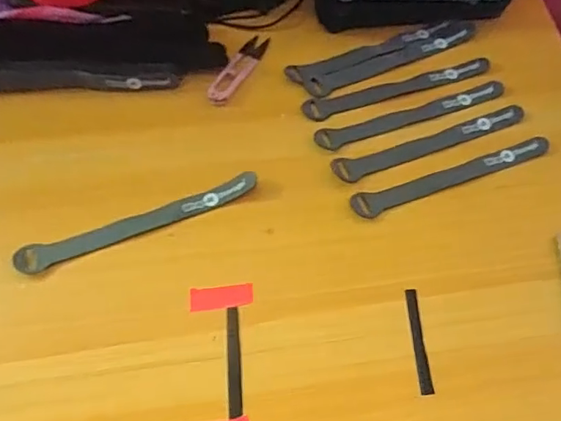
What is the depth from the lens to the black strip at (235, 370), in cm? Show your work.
Opposite edges: (232, 307), (235, 418)
Actual size across the view ≈ 8.2 cm
Size in pixels = √((235 − 232)² + (418 − 307)²) = 111 px
Focal length ≈ 510 px
Depth = focal length × actual size ÷ size in pixels = 510 × 8.2 ÷ 111 = 37.7 cm
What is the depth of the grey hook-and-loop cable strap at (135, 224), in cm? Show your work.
Opposite edges: (13, 267), (256, 186)
Actual size across the view ≈ 21.2 cm
Size in pixels = √((256 − 13)² + (267 − 186)²) = 256 px
Depth = focal length × actual size ÷ size in pixels = 510 × 21.2 ÷ 256 = 42.2 cm
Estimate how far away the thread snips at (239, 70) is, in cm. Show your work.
Opposite edges: (266, 37), (211, 102)
Actual size across the view ≈ 8.3 cm
Size in pixels = √((266 − 211)² + (102 − 37)²) = 85 px
Depth = focal length × actual size ÷ size in pixels = 510 × 8.3 ÷ 85 = 49.8 cm
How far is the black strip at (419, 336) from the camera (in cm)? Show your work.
Opposite edges: (408, 289), (428, 395)
Actual size across the view ≈ 8.3 cm
Size in pixels = √((428 − 408)² + (395 − 289)²) = 108 px
Depth = focal length × actual size ÷ size in pixels = 510 × 8.3 ÷ 108 = 39.2 cm
